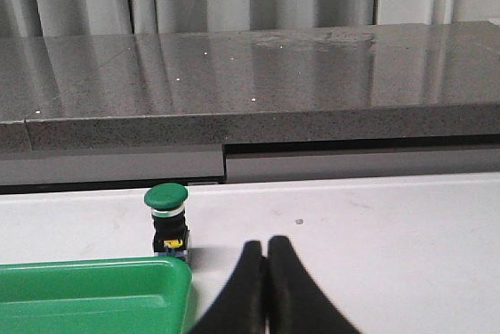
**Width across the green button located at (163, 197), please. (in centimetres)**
3.7 cm

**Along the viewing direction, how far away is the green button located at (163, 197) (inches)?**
15.0 in

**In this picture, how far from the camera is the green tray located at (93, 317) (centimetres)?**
36.1 cm

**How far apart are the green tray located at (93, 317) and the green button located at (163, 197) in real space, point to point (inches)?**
4.4 in

